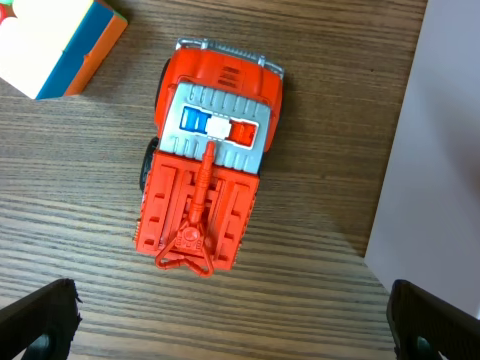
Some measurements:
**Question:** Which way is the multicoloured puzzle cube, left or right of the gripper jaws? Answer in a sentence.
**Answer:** In this image, the multicoloured puzzle cube sits on the gripper's left.

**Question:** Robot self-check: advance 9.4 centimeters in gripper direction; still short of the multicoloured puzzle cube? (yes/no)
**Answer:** No.

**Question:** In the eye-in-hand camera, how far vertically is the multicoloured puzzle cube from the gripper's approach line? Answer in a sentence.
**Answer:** The gripper's vertical error to the multicoloured puzzle cube, expressed in its own frame, is 6.6 centimeters up.

